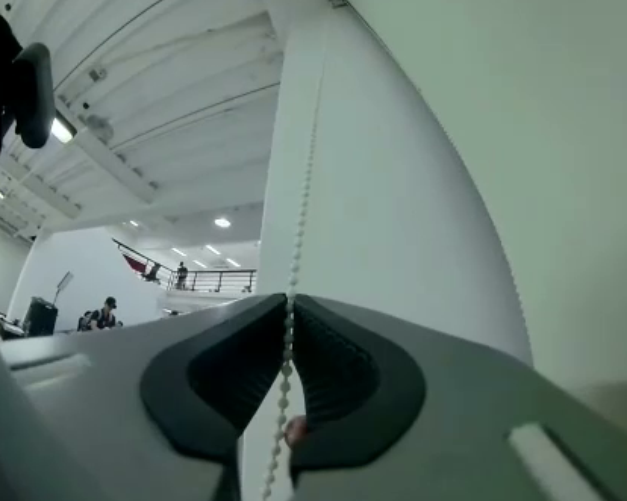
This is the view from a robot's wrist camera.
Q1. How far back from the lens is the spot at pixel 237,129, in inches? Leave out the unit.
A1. 52.3

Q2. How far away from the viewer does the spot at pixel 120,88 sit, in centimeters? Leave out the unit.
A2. 92.1

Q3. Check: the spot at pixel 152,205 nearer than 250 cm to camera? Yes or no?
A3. Yes

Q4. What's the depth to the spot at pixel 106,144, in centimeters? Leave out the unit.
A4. 134.1

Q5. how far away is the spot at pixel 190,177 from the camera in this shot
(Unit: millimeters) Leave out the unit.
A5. 1793

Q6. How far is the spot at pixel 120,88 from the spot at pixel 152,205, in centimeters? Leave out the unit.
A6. 118.3

